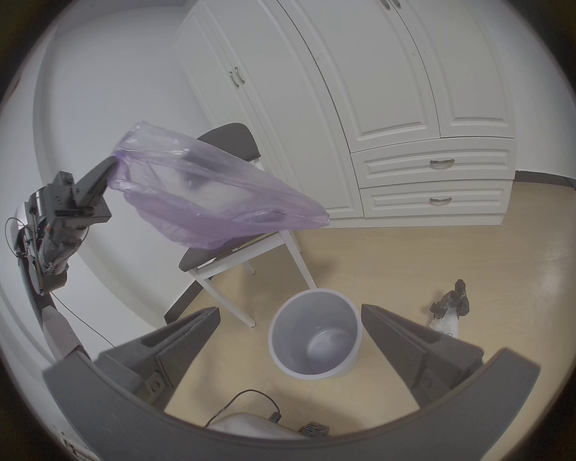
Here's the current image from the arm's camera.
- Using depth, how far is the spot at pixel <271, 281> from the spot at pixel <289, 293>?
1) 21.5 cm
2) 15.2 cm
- 2
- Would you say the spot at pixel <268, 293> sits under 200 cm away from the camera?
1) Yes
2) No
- 1
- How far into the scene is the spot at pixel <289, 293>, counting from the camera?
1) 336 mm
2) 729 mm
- 2
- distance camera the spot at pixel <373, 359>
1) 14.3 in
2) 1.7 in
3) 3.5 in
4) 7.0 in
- 1
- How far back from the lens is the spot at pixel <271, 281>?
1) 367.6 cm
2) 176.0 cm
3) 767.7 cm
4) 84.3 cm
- 4
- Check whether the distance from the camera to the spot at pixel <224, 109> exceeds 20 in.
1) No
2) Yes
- 2
